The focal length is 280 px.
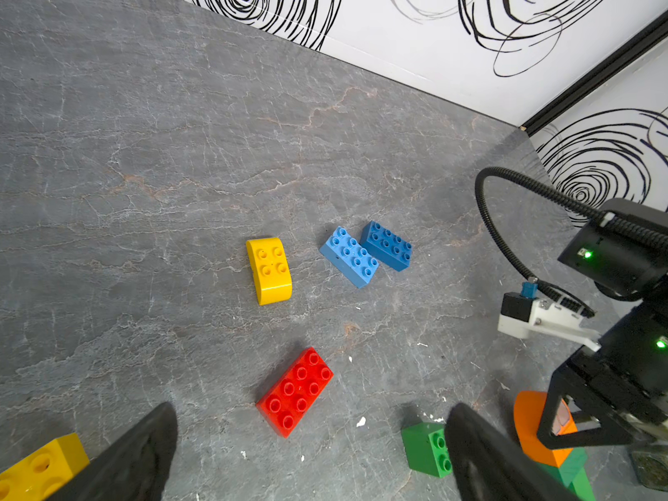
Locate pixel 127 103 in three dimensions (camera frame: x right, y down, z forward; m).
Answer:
(-0.217, -0.144, 0.278)

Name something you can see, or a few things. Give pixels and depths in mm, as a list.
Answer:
- red brick (296, 389): 233 mm

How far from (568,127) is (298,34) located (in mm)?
695

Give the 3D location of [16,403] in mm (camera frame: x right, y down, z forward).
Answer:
(-206, 93, 163)

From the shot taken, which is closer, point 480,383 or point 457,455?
point 457,455

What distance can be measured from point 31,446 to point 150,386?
0.068 meters

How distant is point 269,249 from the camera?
0.271m

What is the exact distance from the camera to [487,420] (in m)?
0.343

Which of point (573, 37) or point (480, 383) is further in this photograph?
point (573, 37)

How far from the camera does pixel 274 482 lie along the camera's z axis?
216mm

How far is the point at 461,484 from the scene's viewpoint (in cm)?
8.8

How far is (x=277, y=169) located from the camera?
337 mm

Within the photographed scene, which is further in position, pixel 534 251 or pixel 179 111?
pixel 534 251

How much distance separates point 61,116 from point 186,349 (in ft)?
0.770

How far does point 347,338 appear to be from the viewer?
11.61 inches

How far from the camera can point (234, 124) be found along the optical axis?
33.2 cm

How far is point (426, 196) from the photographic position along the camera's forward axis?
1.505ft

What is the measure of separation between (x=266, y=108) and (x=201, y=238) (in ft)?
0.659
